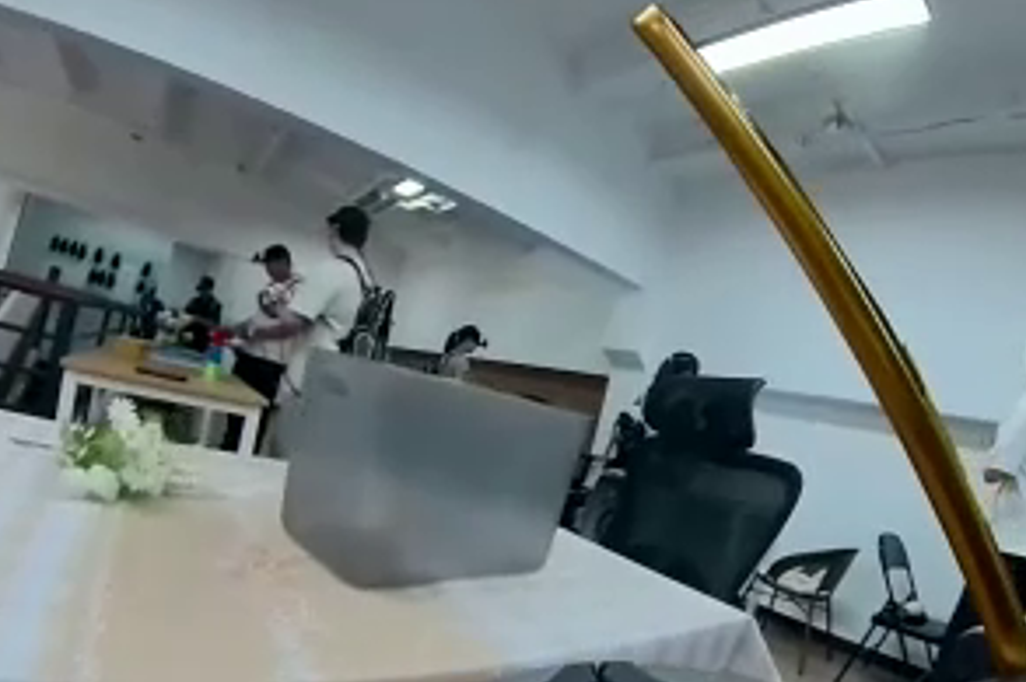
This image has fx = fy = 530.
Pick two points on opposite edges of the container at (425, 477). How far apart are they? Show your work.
Real size ≈ 42.5 cm
Opposite edges: (282, 446), (558, 525)
Size in the image = sqrt((558 - 282)^2 + (525 - 446)^2) = 287 px
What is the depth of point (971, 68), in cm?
244.3
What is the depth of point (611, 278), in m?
4.550
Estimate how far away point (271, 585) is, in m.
0.504
